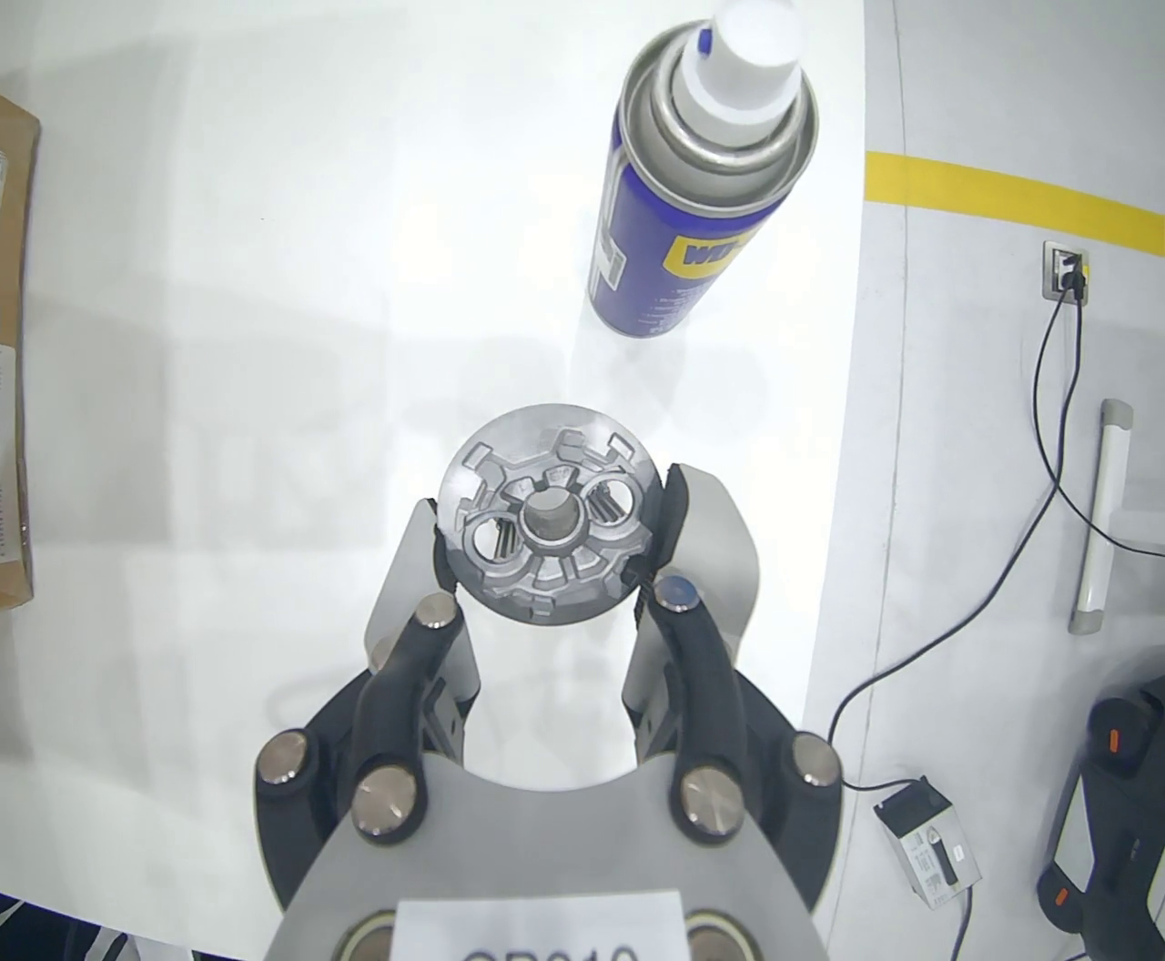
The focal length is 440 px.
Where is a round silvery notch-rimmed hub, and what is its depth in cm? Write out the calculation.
Location: (545, 478)
Edge pixels: (511, 618), (581, 408)
Apparent span = sqrt((581 - 511)**2 + (618 - 408)**2) = 221 px
True span ~ 5.3 cm
Depth = focal length * true span / apparent span = 440 * 5.3 / 221 = 10.6 cm
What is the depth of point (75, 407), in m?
0.191
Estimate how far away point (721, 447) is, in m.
0.187
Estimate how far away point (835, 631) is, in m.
0.801
